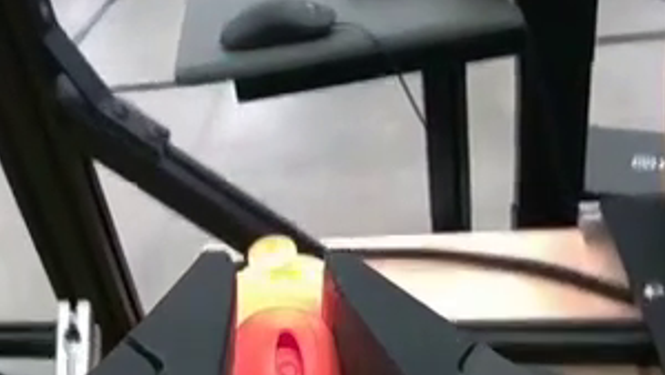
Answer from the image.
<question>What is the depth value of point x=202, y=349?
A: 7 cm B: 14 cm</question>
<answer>A</answer>
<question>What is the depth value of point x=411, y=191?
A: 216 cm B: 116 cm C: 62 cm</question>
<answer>A</answer>
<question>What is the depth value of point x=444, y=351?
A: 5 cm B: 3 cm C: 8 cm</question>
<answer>C</answer>
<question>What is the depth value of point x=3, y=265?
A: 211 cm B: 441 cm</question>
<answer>A</answer>
